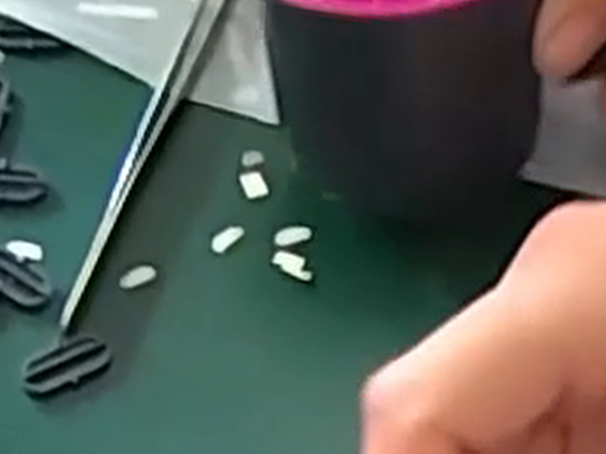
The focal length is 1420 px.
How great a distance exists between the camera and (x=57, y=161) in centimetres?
32.3

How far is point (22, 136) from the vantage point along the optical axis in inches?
12.83

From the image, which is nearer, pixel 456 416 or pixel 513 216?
pixel 456 416

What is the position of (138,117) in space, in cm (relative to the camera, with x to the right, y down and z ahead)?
(-3.8, -2.6, 33.0)

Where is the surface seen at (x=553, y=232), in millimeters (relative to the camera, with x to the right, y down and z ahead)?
(40, 1, 229)

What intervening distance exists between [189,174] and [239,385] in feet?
0.180

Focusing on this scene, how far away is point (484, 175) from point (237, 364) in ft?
0.230

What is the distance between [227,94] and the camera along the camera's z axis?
1.100 ft

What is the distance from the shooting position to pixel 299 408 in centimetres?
29.3

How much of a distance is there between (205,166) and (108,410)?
0.065 meters

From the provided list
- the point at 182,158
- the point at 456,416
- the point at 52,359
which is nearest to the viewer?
the point at 456,416

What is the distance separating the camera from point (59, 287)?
0.995ft

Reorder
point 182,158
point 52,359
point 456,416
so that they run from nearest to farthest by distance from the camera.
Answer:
point 456,416 < point 52,359 < point 182,158

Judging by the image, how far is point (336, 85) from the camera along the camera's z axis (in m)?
0.315

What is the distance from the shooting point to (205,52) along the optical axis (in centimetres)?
34.1

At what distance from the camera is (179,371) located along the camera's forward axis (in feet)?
0.969

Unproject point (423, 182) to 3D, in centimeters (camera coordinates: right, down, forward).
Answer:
(2.7, -1.0, 31.6)

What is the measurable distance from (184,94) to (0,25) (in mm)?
49

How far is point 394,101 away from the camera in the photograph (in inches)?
12.43

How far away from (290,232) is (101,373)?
5.3 centimetres

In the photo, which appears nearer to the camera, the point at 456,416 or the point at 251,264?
the point at 456,416

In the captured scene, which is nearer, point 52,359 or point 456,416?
point 456,416

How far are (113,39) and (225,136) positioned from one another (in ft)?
0.127
